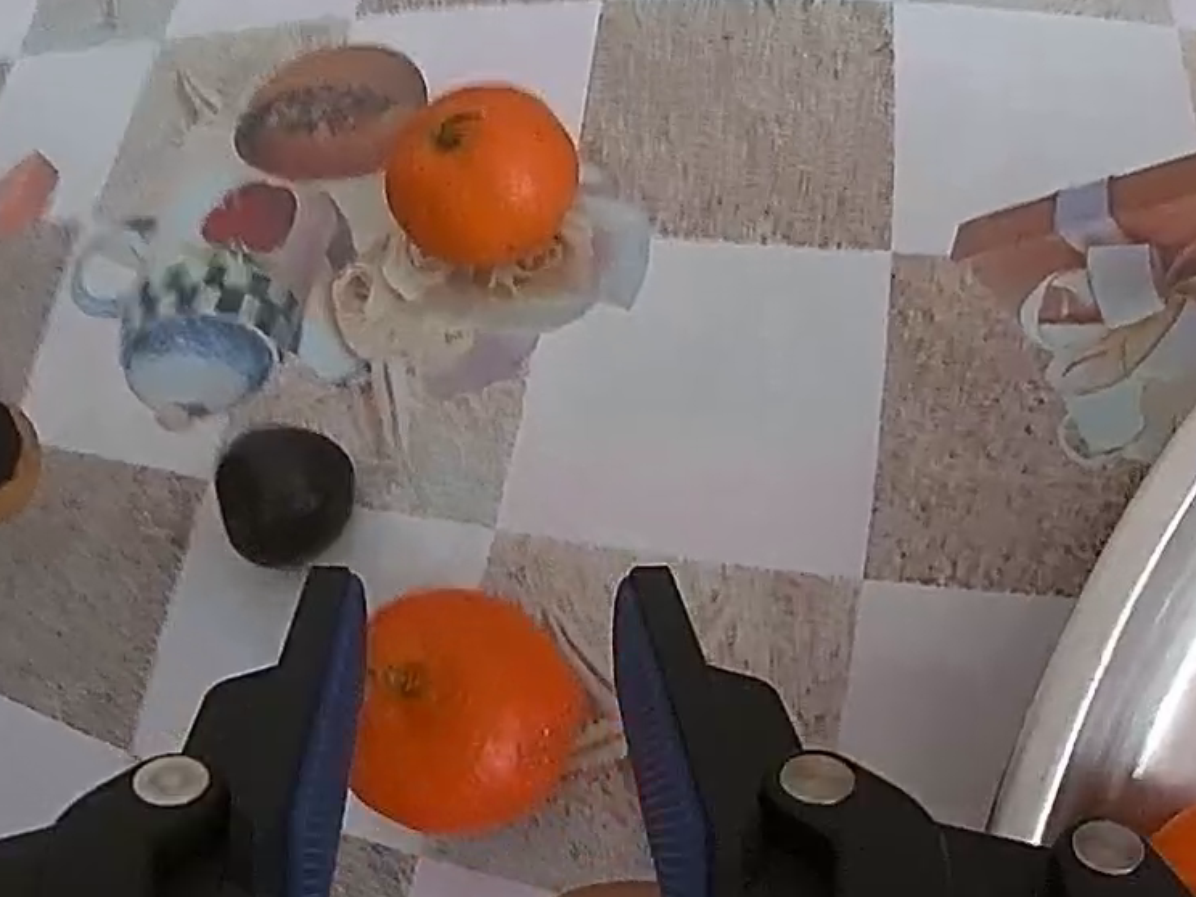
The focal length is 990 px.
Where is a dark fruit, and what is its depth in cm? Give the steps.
Pixel: (283, 483)
Endpoints: (284, 426), (284, 566)
Size in pixels = 566 − 426 = 140 px
Physical size ≈ 2.6 cm
Distance = focal length × physical size / size in pixels = 990 × 2.6 / 140 = 18.4 cm
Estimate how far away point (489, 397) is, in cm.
18.9
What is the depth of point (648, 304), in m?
0.186
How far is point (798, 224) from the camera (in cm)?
18.1
